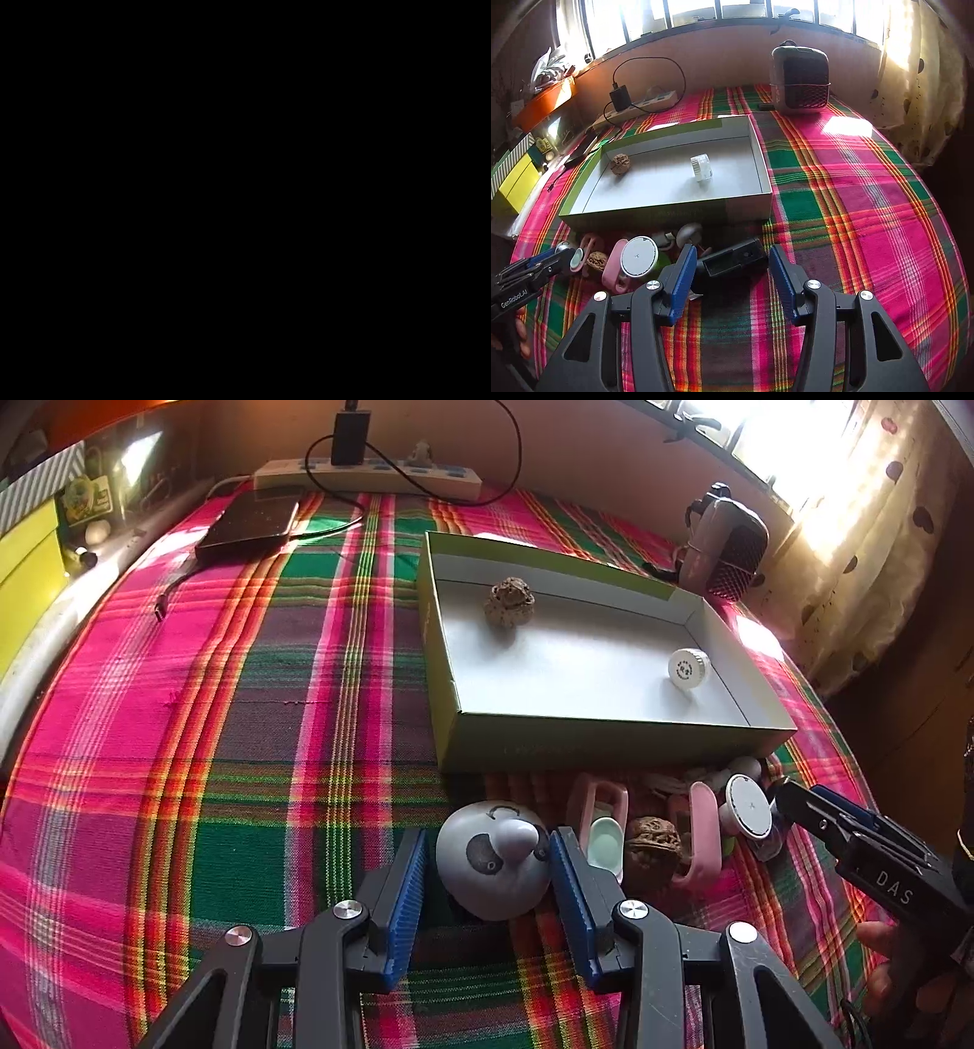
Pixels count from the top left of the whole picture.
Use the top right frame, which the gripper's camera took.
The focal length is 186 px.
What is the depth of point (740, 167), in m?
0.215
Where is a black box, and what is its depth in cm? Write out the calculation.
Location: (732, 259)
Edge pixels: (726, 247), (734, 270)
Apparent size = sqrt((734 - 726)^2 + (270 - 247)^2) = 24 px
True size: about 1.7 cm
Distance from the camera = focal length * true size / apparent size = 186 * 1.7 / 24 = 13.2 cm
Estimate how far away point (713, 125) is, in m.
0.240
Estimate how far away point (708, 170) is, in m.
0.191
